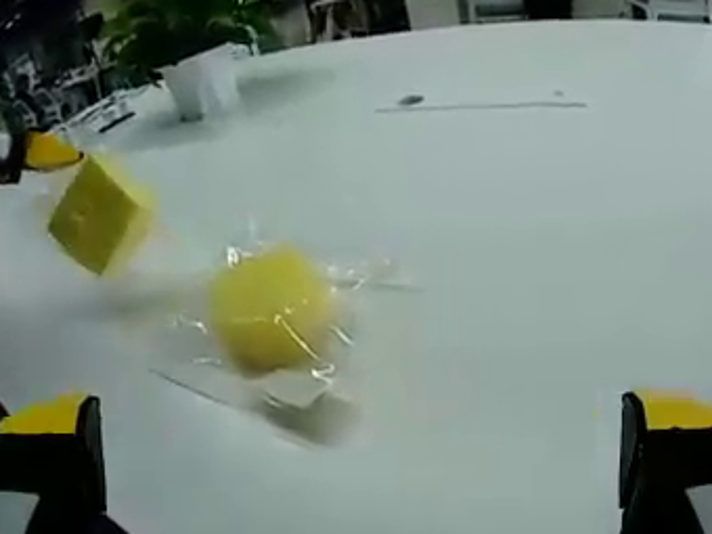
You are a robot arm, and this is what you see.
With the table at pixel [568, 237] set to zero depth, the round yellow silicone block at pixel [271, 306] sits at -4.1 cm.
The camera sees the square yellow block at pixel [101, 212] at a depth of 31.0 cm.
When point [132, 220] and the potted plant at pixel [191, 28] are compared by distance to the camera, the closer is point [132, 220].
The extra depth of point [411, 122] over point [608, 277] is 27.4 cm.
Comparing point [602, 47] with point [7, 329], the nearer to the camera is point [7, 329].
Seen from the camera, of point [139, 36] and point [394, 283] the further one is point [139, 36].
